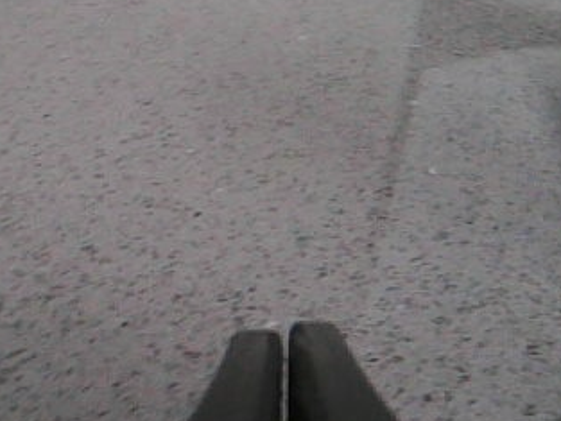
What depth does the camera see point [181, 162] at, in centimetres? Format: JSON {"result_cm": 29.0}
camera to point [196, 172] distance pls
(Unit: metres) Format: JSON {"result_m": 0.286}
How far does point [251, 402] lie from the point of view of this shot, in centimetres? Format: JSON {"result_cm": 9.5}
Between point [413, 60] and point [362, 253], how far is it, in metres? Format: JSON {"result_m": 0.127}
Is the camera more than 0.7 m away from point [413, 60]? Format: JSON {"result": false}
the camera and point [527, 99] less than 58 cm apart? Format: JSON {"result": true}
